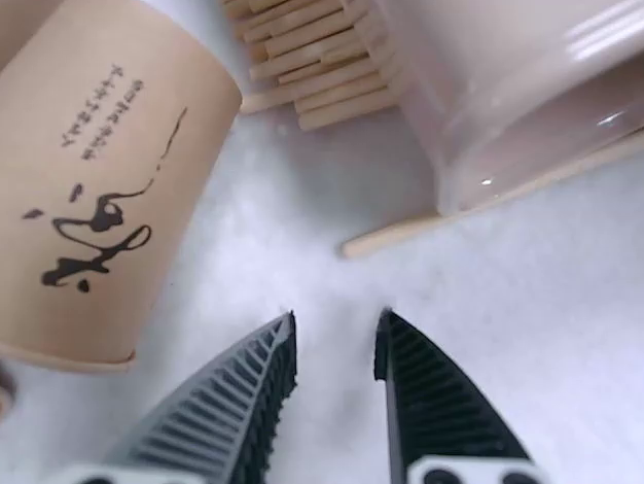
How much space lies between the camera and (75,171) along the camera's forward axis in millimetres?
108

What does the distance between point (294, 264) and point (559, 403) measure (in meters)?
0.085

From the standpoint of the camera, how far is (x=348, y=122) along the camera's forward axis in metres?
0.151

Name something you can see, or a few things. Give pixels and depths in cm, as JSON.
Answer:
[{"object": "cup", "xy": [84, 194], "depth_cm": 10.9}]

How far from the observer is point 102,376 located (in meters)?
0.157

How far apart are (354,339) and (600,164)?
8.5 cm

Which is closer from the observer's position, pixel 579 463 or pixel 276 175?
pixel 579 463

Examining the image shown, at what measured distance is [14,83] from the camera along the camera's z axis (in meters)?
0.110

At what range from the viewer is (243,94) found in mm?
160

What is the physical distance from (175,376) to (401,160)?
101mm

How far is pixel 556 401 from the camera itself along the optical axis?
0.127 m

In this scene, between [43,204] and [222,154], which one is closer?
[43,204]

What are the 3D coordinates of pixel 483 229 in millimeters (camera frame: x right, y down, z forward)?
(48, -4, 138)

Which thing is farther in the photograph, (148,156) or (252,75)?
(252,75)

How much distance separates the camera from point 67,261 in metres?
0.107

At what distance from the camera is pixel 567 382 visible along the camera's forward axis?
127 mm

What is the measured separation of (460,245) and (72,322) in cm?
10.5

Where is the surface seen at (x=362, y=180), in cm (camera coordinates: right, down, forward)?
(1.3, -1.9, 14.7)
